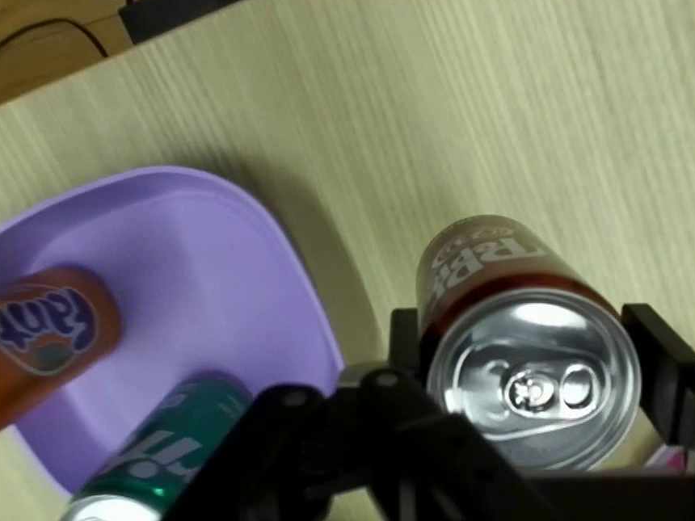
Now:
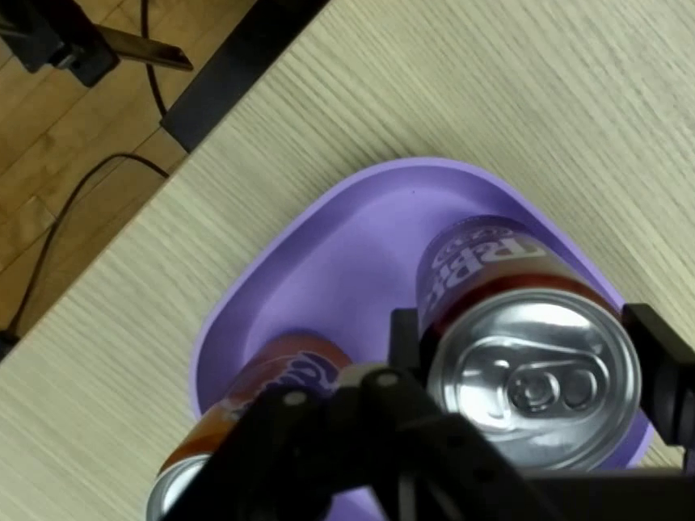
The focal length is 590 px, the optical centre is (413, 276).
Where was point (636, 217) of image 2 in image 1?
[386, 288]
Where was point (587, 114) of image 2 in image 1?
[376, 194]
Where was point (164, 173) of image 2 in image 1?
[108, 57]
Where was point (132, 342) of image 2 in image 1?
out of view
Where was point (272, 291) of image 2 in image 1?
[72, 227]
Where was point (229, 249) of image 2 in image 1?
[48, 178]
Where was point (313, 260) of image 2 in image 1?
[115, 216]
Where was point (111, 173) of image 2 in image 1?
[53, 35]
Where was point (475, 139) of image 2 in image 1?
[282, 176]
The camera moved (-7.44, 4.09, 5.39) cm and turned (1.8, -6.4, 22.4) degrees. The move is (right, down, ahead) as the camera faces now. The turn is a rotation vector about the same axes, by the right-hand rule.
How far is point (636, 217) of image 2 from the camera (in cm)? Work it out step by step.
In image 1: (386, 288)
Lens distortion: small
Without the rotation = (386, 288) rotated by (-1.8, 6.4, -22.4) degrees = (461, 303)
Disparity in x = 461 − 636 = -175 px
Pixels from centre = 461 − 413 = 48 px
Depth = (focal length × move right − pixels from centre × move ahead) ÷ disparity = (590 × (-7.44) − 48 × 5.39) ÷ (-175) = (-4389.6 − 258.72) ÷ (-175) = -4648.32 ÷ (-175) = 26.6 cm
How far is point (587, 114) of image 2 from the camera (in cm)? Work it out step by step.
In image 1: (376, 194)
Lens distortion: small
Without the rotation = (376, 194) rotated by (-1.8, 6.4, -22.4) degrees = (416, 220)
Disparity in x = 416 − 587 = -171 px
Pixels from centre = 416 − 413 = 3 px
Depth = (focal length × move right − pixels from centre × move ahead) ÷ disparity = (590 × (-7.44) − 3 × 5.39) ÷ (-171) = (-4389.6 − 16.17) ÷ (-171) = -4405.77 ÷ (-171) = 25.8 cm
